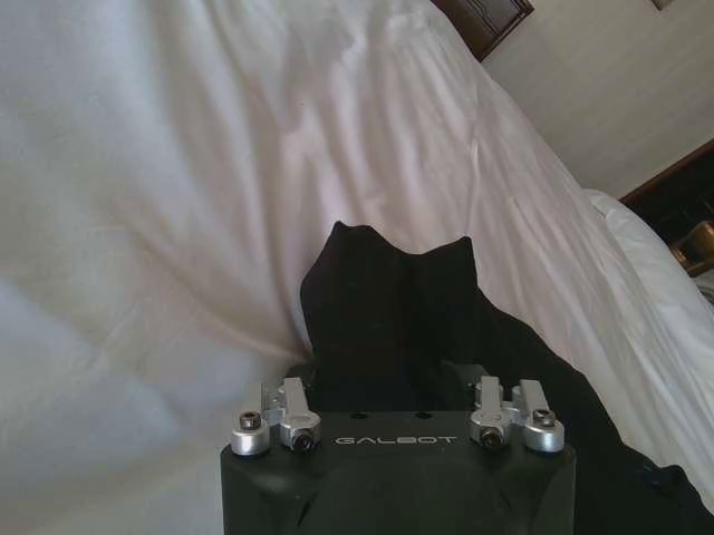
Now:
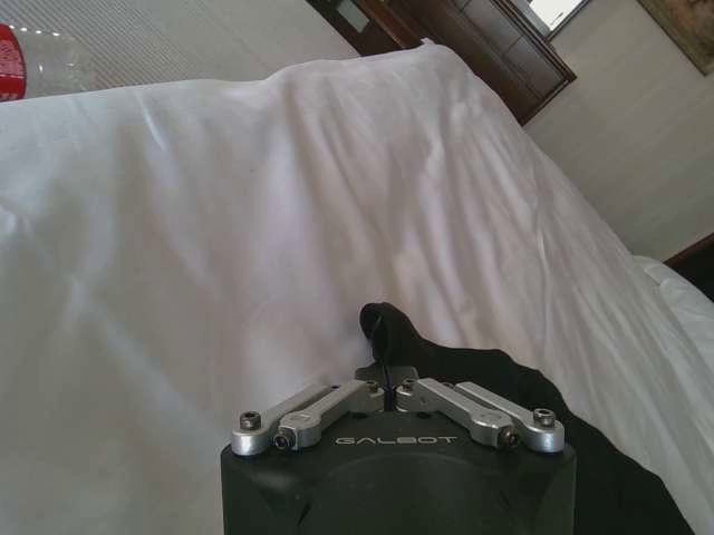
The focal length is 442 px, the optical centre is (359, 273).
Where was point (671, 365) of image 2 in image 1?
[606, 281]
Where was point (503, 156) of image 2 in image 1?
[443, 69]
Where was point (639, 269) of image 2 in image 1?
[586, 199]
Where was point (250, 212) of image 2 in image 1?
[59, 36]
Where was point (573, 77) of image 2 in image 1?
[531, 9]
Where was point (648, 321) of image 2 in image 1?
[588, 241]
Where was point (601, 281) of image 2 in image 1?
[541, 198]
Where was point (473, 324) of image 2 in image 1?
[378, 209]
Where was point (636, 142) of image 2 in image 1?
[591, 79]
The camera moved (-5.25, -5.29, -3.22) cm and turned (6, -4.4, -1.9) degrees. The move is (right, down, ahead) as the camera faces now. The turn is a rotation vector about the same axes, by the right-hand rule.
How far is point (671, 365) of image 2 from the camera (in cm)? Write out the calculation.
Same point in image 1: (606, 281)
Lens distortion: small
Corrected for the turn = (606, 281) rotated by (-6, 4.4, 1.9) degrees = (654, 338)
Shift in y = 338 - 365 = -27 px
Pixels from centre = 338 - 273 = 65 px
Depth = (focal length × move down - pixels from centre × move ahead) / shift = (442 × (-5.29) - 65 × (-3.22)) / (-27) = (-2338.18 - (-209.3)) / (-27) = -2128.88 / (-27) = 78.8 cm
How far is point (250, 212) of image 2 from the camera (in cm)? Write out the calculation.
Same point in image 1: (59, 36)
Lens distortion: small
Corrected for the turn = (59, 36) rotated by (-6, 4.4, 1.9) degrees = (125, 93)
Shift in x = 125 - 250 = -125 px
Pixels from centre = 125 - 359 = -234 px
Depth = (focal length × move right - pixels from centre × move ahead) / shift = (442 × (-5.25) - (-234) × (-3.22)) / (-125) = (-2320.5 - 753.48) / (-125) = -3073.98 / (-125) = 24.6 cm
